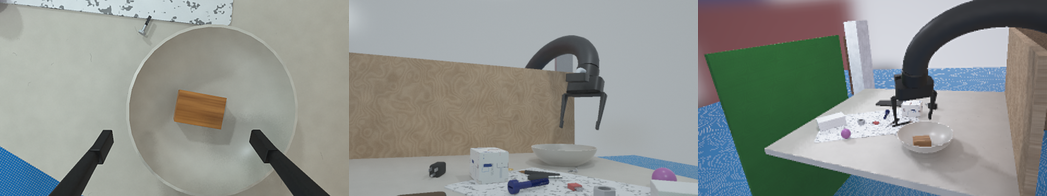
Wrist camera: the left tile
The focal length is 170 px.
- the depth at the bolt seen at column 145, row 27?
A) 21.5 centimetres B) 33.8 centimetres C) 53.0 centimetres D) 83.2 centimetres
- A
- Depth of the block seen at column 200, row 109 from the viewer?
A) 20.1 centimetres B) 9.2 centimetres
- A
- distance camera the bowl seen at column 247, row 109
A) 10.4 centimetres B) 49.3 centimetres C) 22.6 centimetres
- C
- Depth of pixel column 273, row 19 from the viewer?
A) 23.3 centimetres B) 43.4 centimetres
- A
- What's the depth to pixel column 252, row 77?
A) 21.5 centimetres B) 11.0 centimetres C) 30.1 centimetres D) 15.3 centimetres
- A
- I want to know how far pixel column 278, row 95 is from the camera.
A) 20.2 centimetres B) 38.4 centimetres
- A
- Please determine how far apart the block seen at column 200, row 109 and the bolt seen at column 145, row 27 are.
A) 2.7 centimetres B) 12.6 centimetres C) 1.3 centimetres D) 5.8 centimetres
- B
